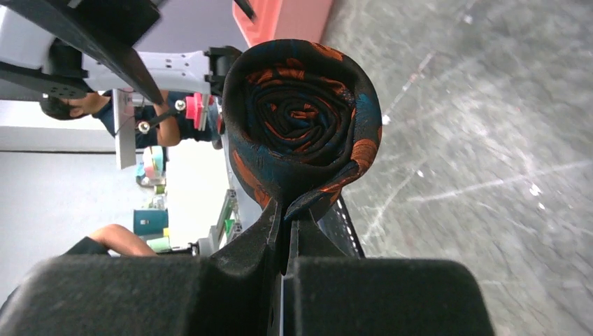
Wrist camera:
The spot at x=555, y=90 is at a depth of 20.1 centimetres.
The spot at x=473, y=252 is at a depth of 25.3 centimetres.
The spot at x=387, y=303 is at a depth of 3.0 centimetres.
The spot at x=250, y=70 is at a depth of 13.7 centimetres.
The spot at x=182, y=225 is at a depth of 263.3 centimetres.
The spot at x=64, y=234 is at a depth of 268.7 centimetres.
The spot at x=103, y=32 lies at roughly 22.6 centimetres from the camera.
